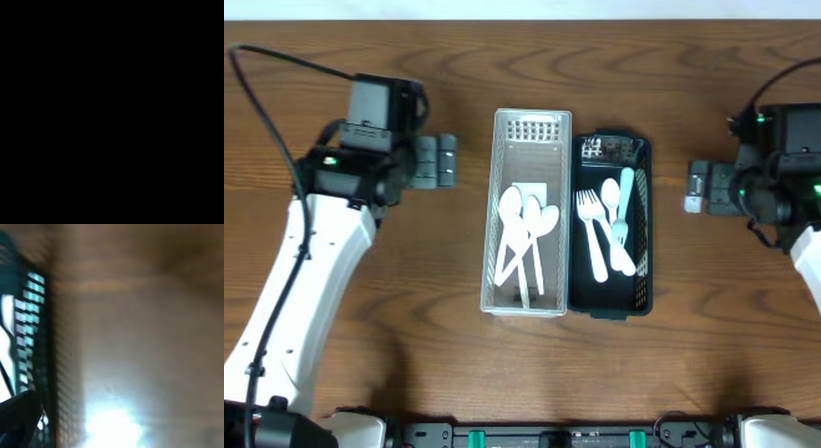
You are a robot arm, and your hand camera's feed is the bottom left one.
> How far ahead, along the approach direction, is the basket at 30,311 from the gripper fingers in millimetres? A rough figure will do. Format: JSON
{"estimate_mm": 168}
> Left/right offset of the basket at 30,311 with respect to the end effector in millimetres? A rough figure will do. Format: JSON Use signs: + is left.
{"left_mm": 130}
